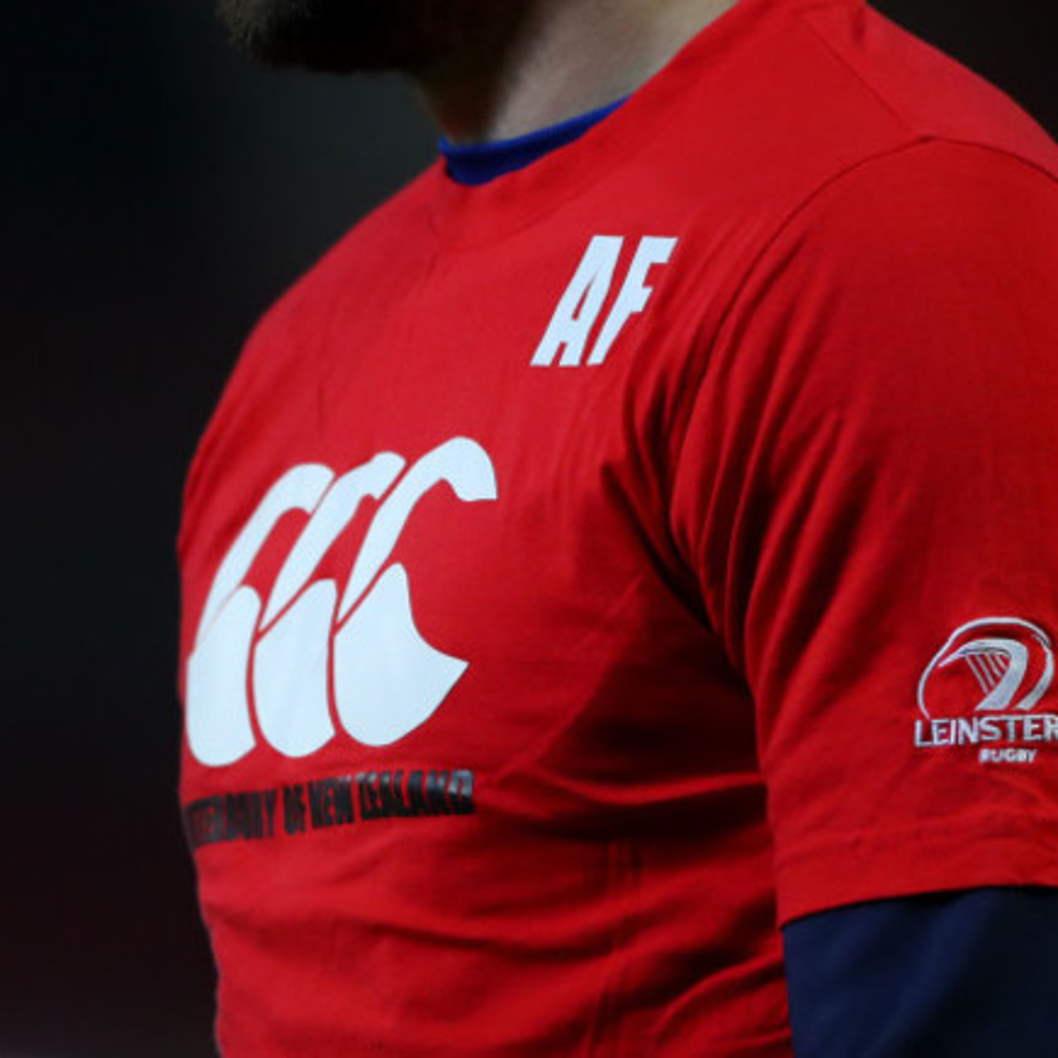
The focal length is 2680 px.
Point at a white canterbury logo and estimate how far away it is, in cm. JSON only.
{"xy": [324, 618], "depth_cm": 140.2}
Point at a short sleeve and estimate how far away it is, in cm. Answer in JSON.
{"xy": [954, 531], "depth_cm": 111.6}
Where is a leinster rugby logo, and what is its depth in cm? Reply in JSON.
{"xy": [991, 694], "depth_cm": 111.3}
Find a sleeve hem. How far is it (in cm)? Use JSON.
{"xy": [971, 859], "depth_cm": 110.2}
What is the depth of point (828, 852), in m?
1.131
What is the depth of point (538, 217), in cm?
140.8
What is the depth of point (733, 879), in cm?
123.4
